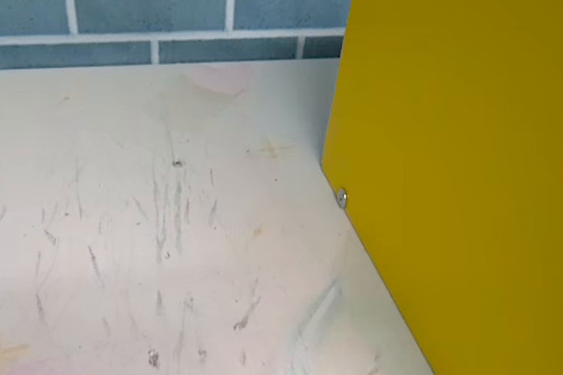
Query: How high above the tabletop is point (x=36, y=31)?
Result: Its height is 1.5 cm.
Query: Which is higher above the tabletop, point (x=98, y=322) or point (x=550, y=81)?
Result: Point (x=550, y=81) is higher.
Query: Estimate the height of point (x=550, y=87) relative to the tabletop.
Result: Its height is 12.4 cm.
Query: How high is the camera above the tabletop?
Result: The camera is at 19.9 cm.
